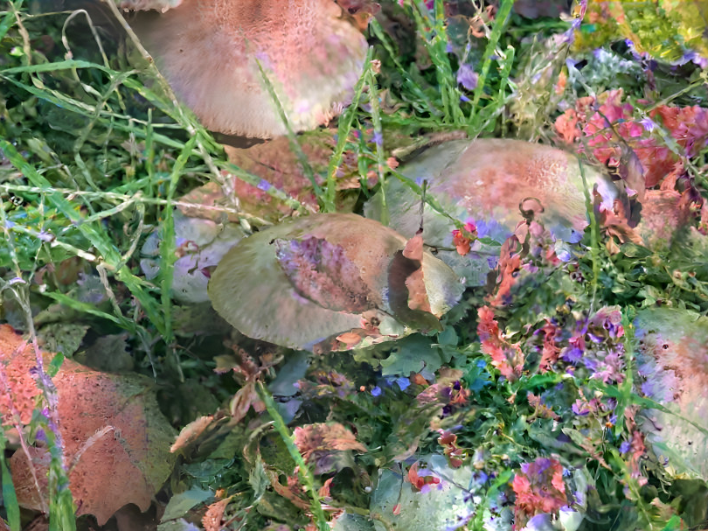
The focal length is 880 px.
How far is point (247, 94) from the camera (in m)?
0.331
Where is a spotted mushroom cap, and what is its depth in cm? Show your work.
Location: (330, 283)
Opposite edges: (210, 283), (461, 285)
Apparent span = sqrt((461 - 210)**2 + (285 - 283)**2) = 251 px
True span ~ 8.3 cm
Depth = focal length * true span / apparent span = 880 * 8.3 / 251 = 29.1 cm
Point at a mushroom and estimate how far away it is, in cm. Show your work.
Location: (490, 196)
Opposite edges: (364, 208), (613, 184)
Apparent span = sqrt((613 - 364)**2 + (208 - 184)**2) = 250 px
True span ~ 9.2 cm
Depth = focal length * true span / apparent span = 880 * 9.2 / 250 = 32.4 cm
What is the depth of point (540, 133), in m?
0.355
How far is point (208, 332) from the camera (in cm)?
33.4
